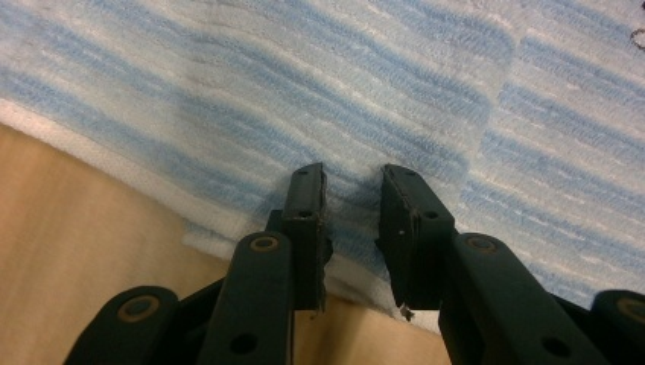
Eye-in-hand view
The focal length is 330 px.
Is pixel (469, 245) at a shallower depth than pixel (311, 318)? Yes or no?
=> Yes
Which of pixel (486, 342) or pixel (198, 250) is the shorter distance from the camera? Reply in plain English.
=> When pixel (486, 342) and pixel (198, 250) are compared by distance to the camera, the closer is pixel (486, 342).
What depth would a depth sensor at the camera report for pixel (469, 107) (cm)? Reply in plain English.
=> Pixel (469, 107) is at a depth of 11.9 cm.
